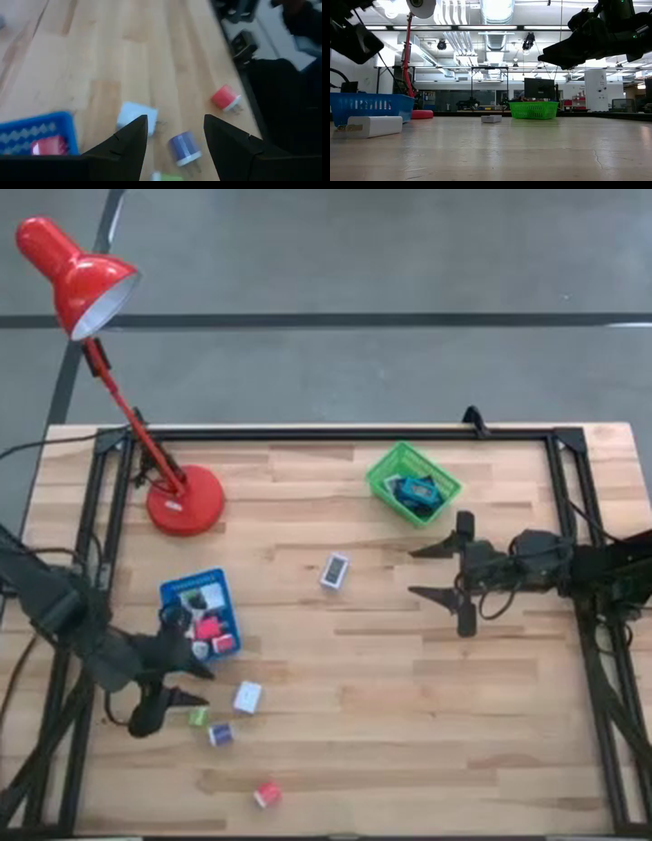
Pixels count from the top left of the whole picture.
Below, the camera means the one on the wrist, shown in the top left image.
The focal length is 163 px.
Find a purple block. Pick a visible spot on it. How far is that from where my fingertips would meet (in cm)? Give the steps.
Where the fingertips would meet: pixel (177, 120), depth ≈ 11.0 cm
Purple block: pixel (184, 147), depth ≈ 19.4 cm
Ahead = object depth − fingertip depth = 19.4 − 11.0 = 8.4 cm
Right of the fingertips ≈ 1.6 cm
Down from the fingertips ≈ 4.7 cm
Straight-line distance = √(ahead² + right² + down²) = √(8.4² + 1.6² + 4.7²) = 9.8 cm
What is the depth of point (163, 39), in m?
0.321
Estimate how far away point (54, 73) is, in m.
0.223
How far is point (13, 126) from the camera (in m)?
0.132
